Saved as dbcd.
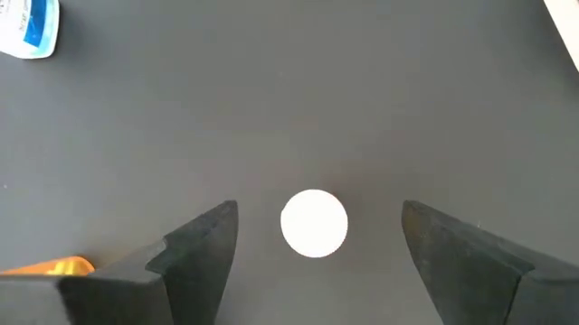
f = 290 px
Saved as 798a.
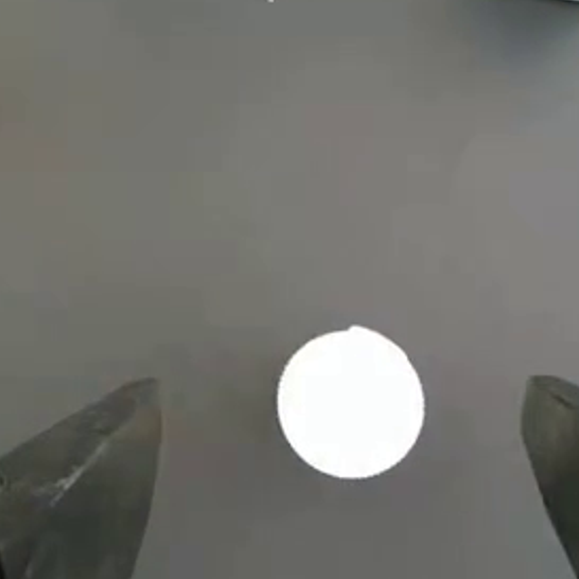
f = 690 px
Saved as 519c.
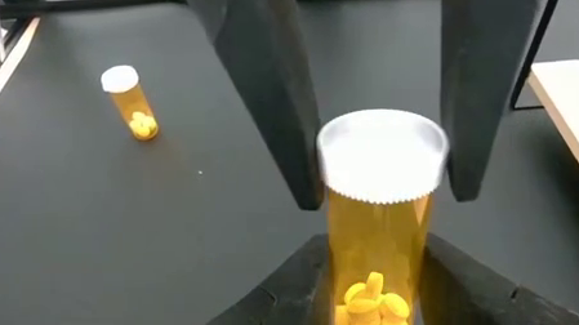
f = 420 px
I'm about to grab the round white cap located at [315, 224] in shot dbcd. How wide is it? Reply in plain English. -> Width-wise, the round white cap located at [315, 224] in shot dbcd comes in at 27 millimeters.
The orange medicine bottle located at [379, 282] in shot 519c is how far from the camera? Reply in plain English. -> The orange medicine bottle located at [379, 282] in shot 519c sits 96 millimeters from the camera.
